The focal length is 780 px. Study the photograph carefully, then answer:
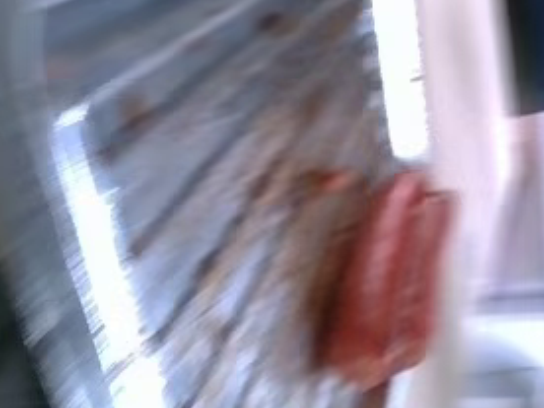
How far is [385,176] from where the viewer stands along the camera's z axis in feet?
0.785

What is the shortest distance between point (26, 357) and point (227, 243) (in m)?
0.073

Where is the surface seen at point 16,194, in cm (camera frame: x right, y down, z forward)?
(-2.2, -0.1, 6.8)

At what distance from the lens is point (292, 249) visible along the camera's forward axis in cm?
16.4

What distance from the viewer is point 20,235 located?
0.068m

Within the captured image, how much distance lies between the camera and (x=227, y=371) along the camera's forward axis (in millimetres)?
138

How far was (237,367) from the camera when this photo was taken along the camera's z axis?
13.8 cm

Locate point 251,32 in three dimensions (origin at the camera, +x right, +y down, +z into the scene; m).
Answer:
(-0.004, -0.033, 0.148)

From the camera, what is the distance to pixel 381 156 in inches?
9.50

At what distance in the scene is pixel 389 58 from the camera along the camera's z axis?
257mm

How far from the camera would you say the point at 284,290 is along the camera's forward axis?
0.161 metres

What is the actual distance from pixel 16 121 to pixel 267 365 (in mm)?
91

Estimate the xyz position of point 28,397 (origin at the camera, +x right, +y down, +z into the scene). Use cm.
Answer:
(-2.1, 1.7, 6.9)

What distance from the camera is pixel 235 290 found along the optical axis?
14.1cm
